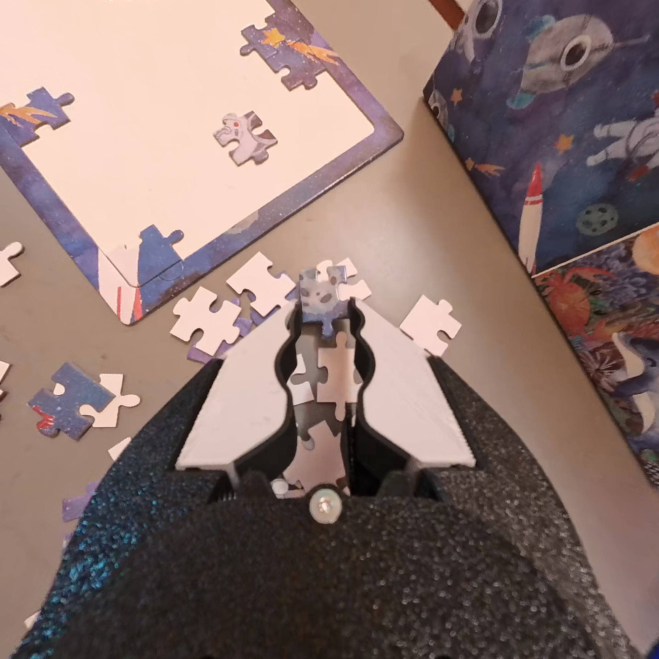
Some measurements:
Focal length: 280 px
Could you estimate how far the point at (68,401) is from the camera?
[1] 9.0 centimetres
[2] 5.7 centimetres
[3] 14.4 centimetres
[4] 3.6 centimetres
3
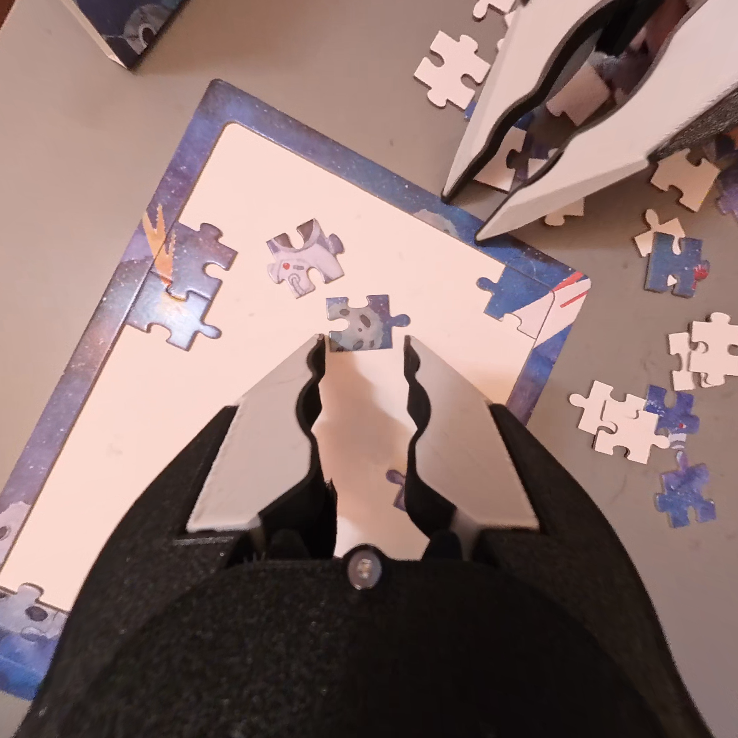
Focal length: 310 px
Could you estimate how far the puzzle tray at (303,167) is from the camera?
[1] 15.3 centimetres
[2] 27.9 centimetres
1
